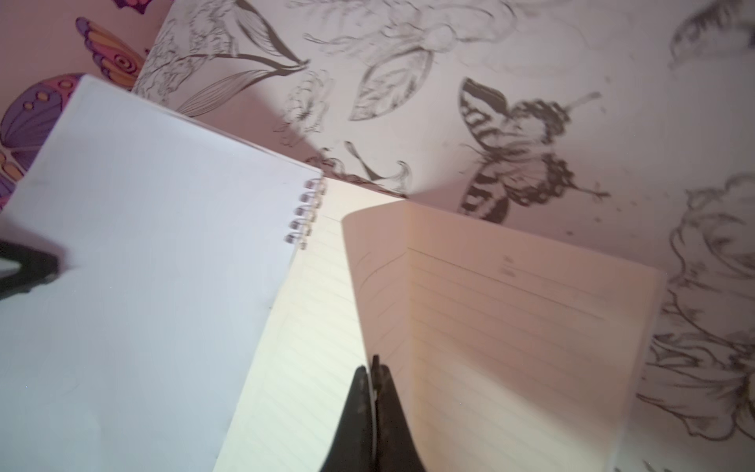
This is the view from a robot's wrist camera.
[request] So in this shot, is the CAMP notebook at [161, 207] right or left of the leaf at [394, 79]? Answer in JSON.
[reply] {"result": "left"}
[request] Is the small cream notebook at [504, 320] on the right-hand or left-hand side of the CAMP notebook at [161, 207] in this picture? Answer in JSON.
[reply] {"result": "right"}
[request] quick one: in the image, would the small cream notebook at [504, 320] go down or up to get to the leaf? Answer in JSON.
[reply] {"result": "up"}
[request] Where is the small cream notebook at [504, 320] vertically in the frame compared to the CAMP notebook at [161, 207], up or down? Answer in JSON.
[reply] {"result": "down"}
